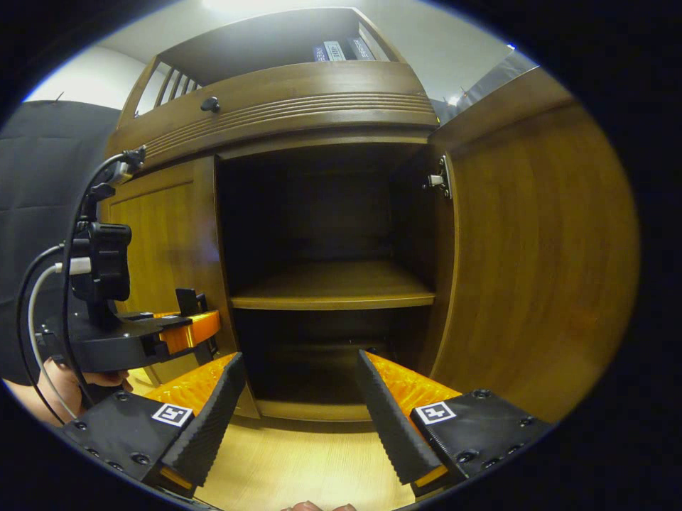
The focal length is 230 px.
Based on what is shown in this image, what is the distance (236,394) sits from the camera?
0.108m

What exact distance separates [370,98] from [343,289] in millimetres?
303

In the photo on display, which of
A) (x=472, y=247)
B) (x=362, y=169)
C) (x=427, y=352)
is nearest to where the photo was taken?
(x=472, y=247)

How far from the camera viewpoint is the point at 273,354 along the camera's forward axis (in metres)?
0.556

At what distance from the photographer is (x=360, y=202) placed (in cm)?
58.4

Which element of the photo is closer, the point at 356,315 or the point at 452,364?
the point at 452,364

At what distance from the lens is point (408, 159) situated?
13.45 inches

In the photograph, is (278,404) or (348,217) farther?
(348,217)

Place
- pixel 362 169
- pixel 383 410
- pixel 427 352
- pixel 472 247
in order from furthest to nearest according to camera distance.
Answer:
pixel 362 169 → pixel 427 352 → pixel 472 247 → pixel 383 410

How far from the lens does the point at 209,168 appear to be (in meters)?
0.232

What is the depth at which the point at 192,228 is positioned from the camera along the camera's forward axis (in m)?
0.244

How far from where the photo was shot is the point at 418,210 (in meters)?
0.352

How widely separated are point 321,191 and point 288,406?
58.5 centimetres

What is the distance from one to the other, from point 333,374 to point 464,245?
1.488 ft

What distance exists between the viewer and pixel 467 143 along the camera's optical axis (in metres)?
0.168

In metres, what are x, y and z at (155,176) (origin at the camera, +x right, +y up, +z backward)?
(-0.260, 0.137, -0.229)

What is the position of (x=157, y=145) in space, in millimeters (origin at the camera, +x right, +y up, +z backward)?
(-270, 201, -225)

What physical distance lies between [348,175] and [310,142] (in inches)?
13.45

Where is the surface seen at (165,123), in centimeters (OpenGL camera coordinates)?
(-26.0, 24.6, -21.9)

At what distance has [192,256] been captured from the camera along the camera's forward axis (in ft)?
0.817

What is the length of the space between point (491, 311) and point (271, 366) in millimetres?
527

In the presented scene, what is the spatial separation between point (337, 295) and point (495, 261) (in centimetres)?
20.4

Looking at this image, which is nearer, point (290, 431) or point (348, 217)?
point (290, 431)
